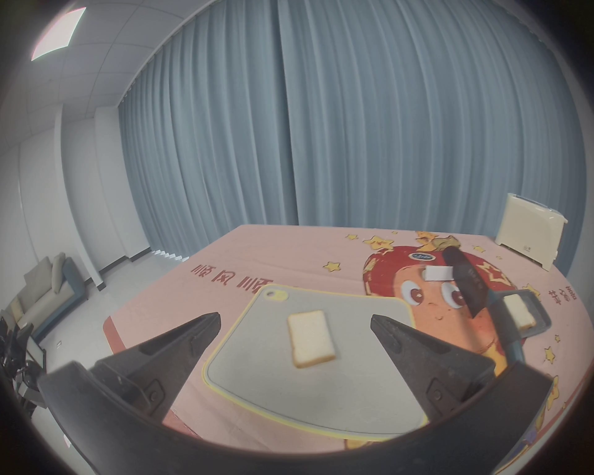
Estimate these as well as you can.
What margin of depth does the point at x=216, y=244 have over the point at x=304, y=368, in metres? Digits only.
Answer: 0.359
What distance separates the point at x=369, y=246 from the camera, in metres? Digits only.
Answer: 0.397
From the camera, how far is the point at x=325, y=275, in metres? Digits only.
Answer: 0.314
need distance the point at x=369, y=246 to the point at x=263, y=179
I need it in metres. Digits only.
Answer: 0.907
Is the point at x=215, y=98 at a shallower depth than the point at x=299, y=332?
Answer: no
I need the actual distance from the point at x=304, y=368 to the point at x=215, y=98, not the on-screen one. I need it in metres. Digits only.
Answer: 1.582
